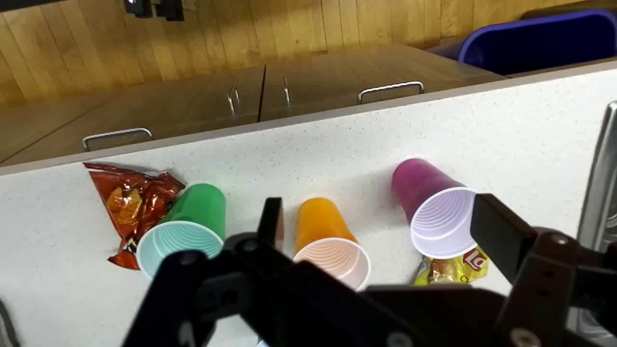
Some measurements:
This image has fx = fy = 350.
### Pick the nearer of the orange cup seen at 324,221 and the point at 562,294.
point at 562,294

### The point at 145,22 vs the point at 128,198, which is nearer the lens?
point at 128,198

### Could you estimate how far the point at 413,19 is from the camera, in mm? Roughly is fine. Just the number.
1191

### Any idea how far the point at 562,294 is from the orange cup seen at 324,221, in mm? Roughly is fine. Just the number.
323

### So is the point at 118,139 further from the camera than 700 mm, would you say?
No.

### Give the depth of the point at 191,63 relative to the camera. Use mm. Roughly is fine. Just the number.
1186

### depth of the point at 521,126
Use mm. Roughly is fine. Just the number.
458

